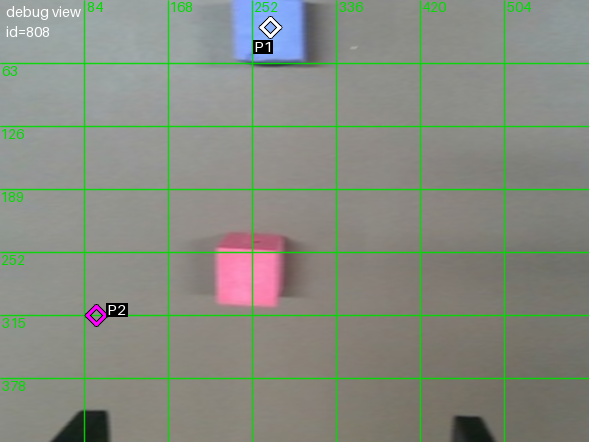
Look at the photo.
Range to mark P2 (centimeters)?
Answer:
Looks like 66.2 cm.
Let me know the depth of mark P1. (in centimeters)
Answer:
Roughly 52.5 cm.
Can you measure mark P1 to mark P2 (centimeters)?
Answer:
They're about 37.1 cm apart.
